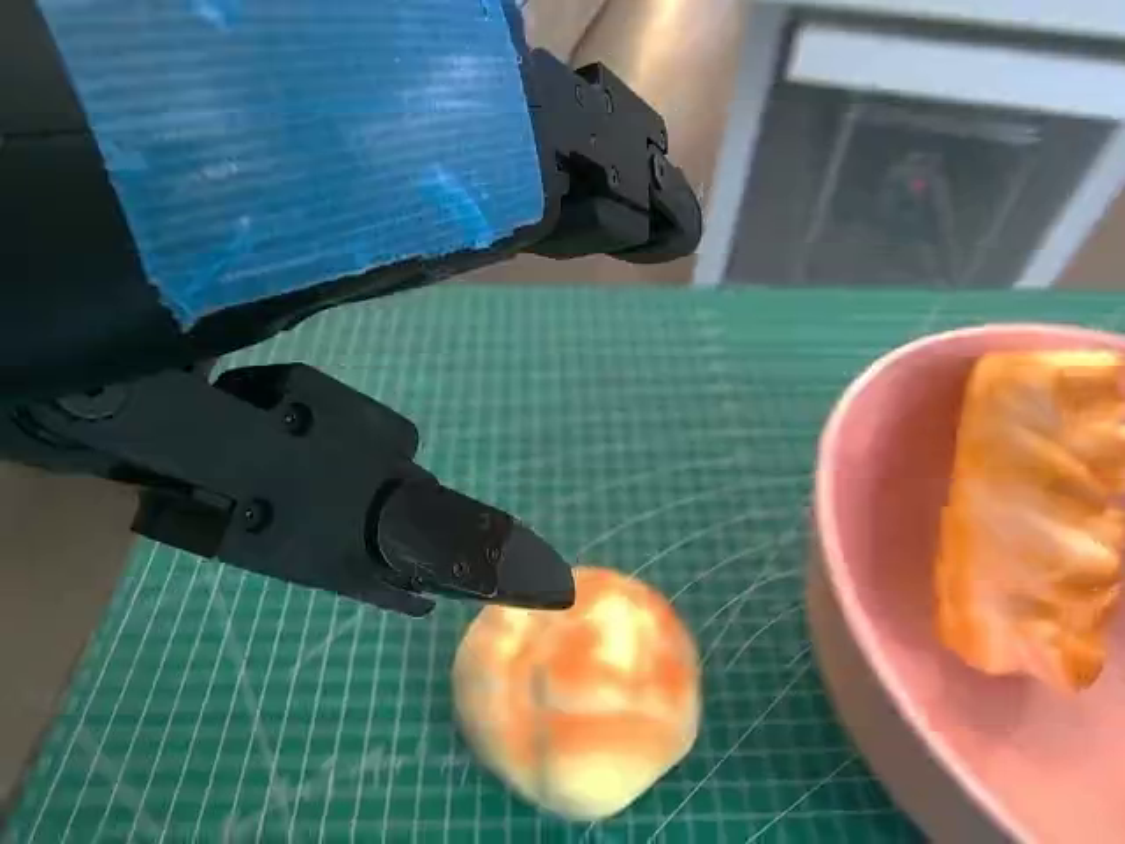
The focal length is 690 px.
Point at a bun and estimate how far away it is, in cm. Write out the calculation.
Position in the image: (579, 691)
Edge pixels: (467, 745), (694, 650)
Apparent span = sqrt((694 - 467)^2 + (745 - 650)^2) = 246 px
Actual span ≈ 7.8 cm
Distance = focal length * actual span / apparent span = 690 * 7.8 / 246 = 21.9 cm
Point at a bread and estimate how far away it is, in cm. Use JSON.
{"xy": [1037, 510], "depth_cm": 21.6}
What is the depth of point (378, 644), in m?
0.26
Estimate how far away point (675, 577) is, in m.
0.28
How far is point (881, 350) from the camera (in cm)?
38.7
